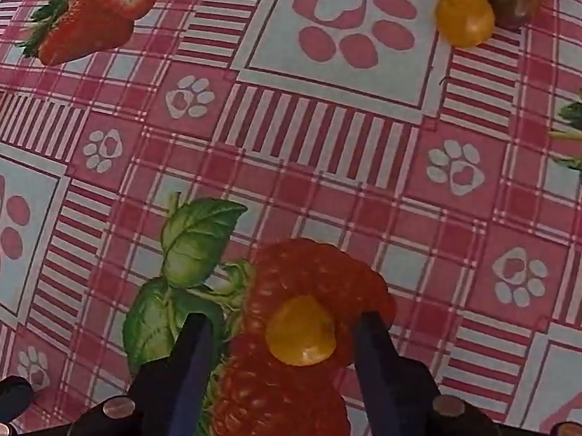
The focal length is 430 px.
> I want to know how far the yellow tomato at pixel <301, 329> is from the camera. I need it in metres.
~0.114 m.
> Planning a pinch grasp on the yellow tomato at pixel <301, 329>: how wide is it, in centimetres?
~2.0 cm.
